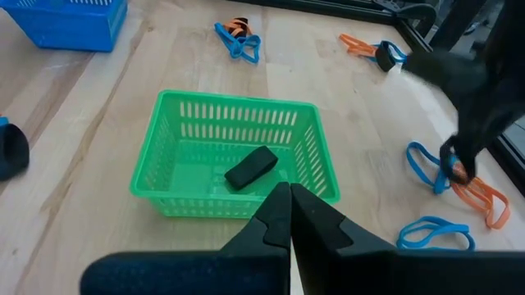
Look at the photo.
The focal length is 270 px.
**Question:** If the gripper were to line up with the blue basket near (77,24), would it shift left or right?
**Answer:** Hmm, left.

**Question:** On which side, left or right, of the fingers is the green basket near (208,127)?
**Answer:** My answer: left.

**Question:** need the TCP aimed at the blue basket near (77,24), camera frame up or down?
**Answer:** Looks like up.

